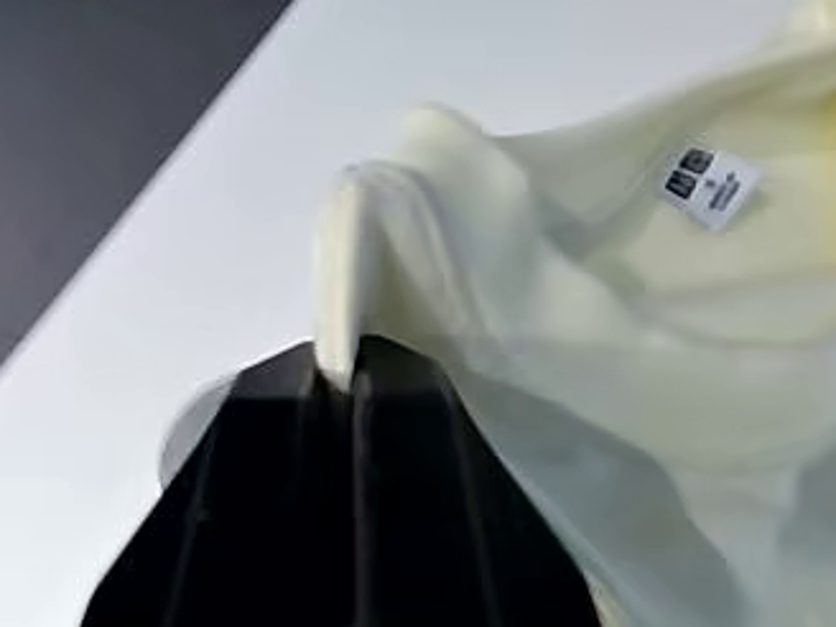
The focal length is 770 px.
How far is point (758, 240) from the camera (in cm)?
19.7
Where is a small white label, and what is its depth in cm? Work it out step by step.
Pixel: (709, 182)
Endpoints: (674, 161), (742, 206)
Size in the image = √((742 - 674)² + (206 - 161)²) = 82 px
Physical size ≈ 2.1 cm
Depth = focal length · physical size / size in the image = 770 · 2.1 / 82 = 19.7 cm
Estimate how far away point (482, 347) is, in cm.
12.3
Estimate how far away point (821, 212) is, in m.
0.203
